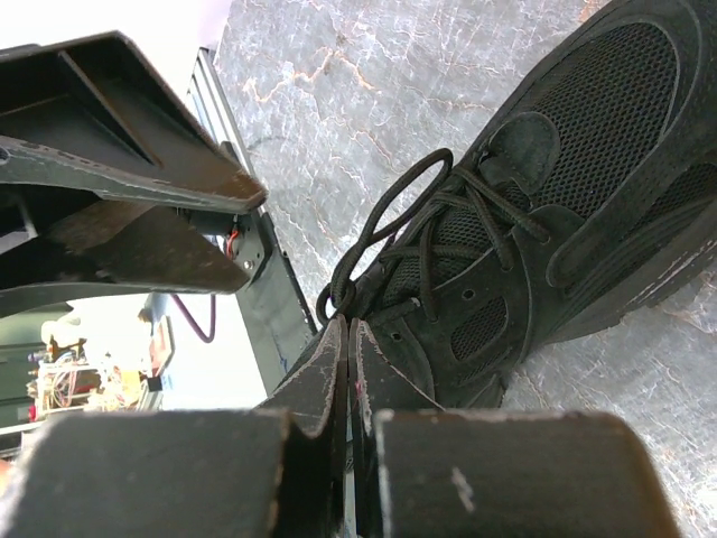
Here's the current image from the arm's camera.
**With the spot at pixel <401, 254> as zero, what's the depth of the spot at pixel <201, 399>?
1) 10.3 in
2) 61.1 in
3) 18.7 in
4) 33.7 in**
3

**Is the spot at pixel <173, 232> in front of the spot at pixel <463, 61>, as seen from the camera?
1) Yes
2) No**
1

**is the camera less than 5 in away from the spot at pixel <564, 402>
1) Yes
2) No**
2

**Tell me which of the spot at pixel <137, 464> and the spot at pixel <141, 387> is more distant from the lens.
1) the spot at pixel <141, 387>
2) the spot at pixel <137, 464>**
1

**What's the distance between the spot at pixel <201, 399> and the spot at pixel <401, 254>?
1) 22.4 in
2) 11.3 in**
1

**Distance, the spot at pixel <463, 61> to the spot at pixel <141, 387>?
1) 163.1 in
2) 74.6 in
3) 34.1 in**
3

